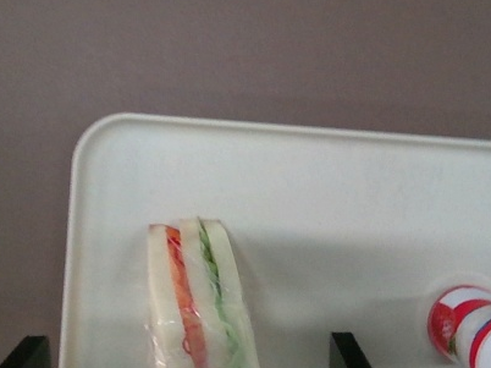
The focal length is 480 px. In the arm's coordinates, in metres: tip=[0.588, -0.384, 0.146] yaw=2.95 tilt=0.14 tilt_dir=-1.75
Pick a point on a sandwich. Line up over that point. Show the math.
Sandwich: pixel (204, 336)
Where the gripper would land: (202, 246)
Offset right in the picture: about 0.003 m
Offset up in the picture: about -0.039 m
Picture right, in the arm's axes = (cos(yaw), sin(yaw)) = (cos(2.95), sin(2.95)) = (-0.982, 0.190)
Picture up, in the arm's axes = (-sin(yaw), cos(yaw)) = (-0.190, -0.982)
Move = offset right * picture right + offset up * picture up = 0.003 * (-0.982, 0.190) + (-0.039) * (-0.190, -0.982) = (0.004, 0.039) m
Target = tip + move = (0.588, -0.384) + (0.004, 0.039) = (0.592, -0.345) m
Length of the move = sqrt(0.004^2 + 0.039^2) = 0.039 m
Lined up before moving (within 0.02 m)? 0.039 >= 0.02, so no
